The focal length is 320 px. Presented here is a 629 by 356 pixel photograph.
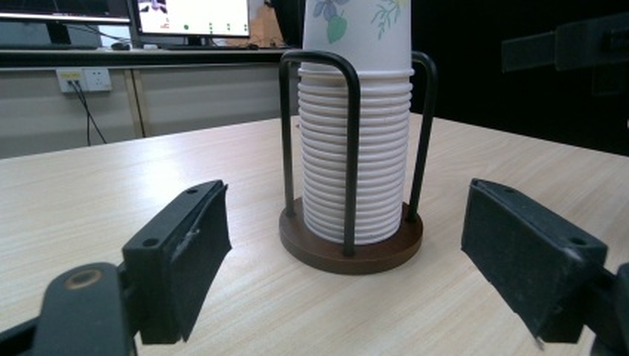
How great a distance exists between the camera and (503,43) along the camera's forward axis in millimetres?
244

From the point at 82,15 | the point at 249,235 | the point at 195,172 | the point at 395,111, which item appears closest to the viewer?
the point at 395,111

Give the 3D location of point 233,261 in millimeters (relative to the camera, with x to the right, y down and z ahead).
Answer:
(-54, 55, 212)

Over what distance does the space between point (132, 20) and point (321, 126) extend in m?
1.749

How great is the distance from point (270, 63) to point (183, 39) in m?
0.479

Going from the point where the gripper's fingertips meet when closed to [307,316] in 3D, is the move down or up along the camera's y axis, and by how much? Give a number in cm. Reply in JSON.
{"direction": "down", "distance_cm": 6.7}

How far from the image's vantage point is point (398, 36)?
0.176 meters

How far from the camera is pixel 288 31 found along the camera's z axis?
1.840m

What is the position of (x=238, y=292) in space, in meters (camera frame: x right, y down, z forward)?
(-0.045, 0.067, 0.187)

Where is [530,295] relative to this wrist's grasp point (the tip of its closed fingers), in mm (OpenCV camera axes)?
(36, 17, -46)

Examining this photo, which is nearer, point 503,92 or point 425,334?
point 425,334

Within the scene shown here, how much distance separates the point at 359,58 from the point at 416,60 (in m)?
0.056

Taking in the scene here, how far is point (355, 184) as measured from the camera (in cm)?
18.4

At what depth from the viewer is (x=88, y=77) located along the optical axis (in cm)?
122.9

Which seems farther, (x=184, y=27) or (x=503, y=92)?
(x=184, y=27)

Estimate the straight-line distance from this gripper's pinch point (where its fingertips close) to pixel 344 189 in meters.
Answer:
0.085

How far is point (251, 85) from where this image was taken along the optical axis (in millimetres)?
1684

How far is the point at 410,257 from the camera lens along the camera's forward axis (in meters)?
0.213

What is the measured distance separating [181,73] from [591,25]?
1.543 metres

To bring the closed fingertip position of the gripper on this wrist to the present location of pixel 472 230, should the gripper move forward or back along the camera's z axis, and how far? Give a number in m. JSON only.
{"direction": "back", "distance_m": 0.027}

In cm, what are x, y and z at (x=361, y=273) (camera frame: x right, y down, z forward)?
(2.9, 6.0, 20.1)

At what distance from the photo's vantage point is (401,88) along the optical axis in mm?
183

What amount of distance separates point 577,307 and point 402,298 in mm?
130

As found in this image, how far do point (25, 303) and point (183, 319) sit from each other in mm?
179

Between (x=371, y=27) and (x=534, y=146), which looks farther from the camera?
(x=534, y=146)

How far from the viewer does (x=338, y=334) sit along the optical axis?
0.162 metres

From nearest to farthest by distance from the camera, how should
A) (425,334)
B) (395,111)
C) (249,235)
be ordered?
(425,334) < (395,111) < (249,235)
